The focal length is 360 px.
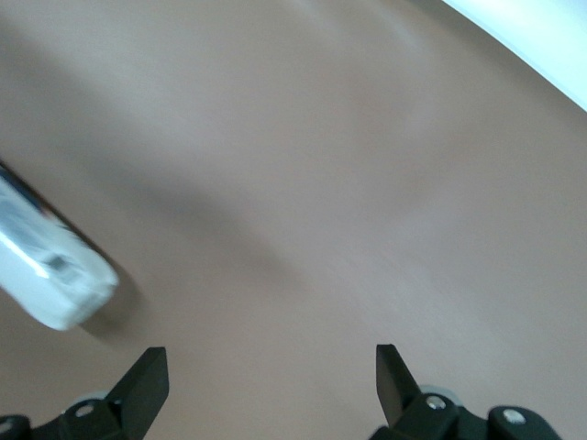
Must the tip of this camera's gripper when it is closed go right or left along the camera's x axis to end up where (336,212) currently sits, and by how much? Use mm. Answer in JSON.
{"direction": "right", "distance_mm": 54}

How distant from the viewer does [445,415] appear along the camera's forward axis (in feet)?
0.32

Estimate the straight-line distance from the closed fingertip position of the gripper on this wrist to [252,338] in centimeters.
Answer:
22.3

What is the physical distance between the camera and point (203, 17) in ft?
1.26

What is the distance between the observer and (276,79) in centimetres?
38.2

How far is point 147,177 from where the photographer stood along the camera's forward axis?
376 millimetres

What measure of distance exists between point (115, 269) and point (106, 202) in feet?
0.24

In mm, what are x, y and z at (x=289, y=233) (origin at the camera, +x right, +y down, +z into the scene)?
(-7, 13, 378)

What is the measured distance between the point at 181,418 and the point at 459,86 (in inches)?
18.30

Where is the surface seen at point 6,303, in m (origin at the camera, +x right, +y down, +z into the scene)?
(-0.303, 0.087, 0.369)

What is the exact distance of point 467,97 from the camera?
384 millimetres

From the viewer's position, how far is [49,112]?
0.38m

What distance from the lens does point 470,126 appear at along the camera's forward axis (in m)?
0.38

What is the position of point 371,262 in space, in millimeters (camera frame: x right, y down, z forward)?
(81, 44, 378)

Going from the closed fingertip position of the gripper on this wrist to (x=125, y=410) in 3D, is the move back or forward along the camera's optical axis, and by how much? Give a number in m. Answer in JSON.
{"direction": "back", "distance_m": 0.050}

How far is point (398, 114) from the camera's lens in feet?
1.26

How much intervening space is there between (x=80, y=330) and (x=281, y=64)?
35.6cm

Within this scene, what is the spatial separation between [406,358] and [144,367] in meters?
0.31

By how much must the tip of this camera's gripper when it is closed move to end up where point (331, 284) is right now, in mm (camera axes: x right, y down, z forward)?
(49, 7, 213)

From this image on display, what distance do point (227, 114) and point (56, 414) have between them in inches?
14.29

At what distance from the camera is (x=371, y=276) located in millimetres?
377

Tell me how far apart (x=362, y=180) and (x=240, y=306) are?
187mm
